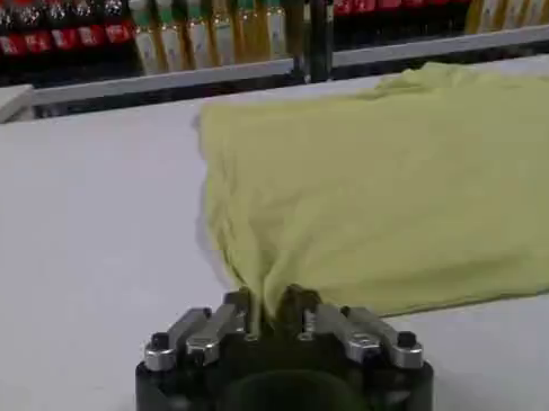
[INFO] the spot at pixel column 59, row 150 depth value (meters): 0.45
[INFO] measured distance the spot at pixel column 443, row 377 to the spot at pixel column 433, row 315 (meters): 0.04
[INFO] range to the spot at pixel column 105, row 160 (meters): 0.42
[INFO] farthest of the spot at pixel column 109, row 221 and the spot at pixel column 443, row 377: spot at pixel column 109, row 221
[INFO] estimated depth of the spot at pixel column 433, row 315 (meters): 0.22
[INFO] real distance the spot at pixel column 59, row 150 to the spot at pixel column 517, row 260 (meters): 0.48
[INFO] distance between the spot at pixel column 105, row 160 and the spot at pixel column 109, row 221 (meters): 0.14
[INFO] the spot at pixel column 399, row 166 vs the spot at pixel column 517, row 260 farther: spot at pixel column 399, row 166
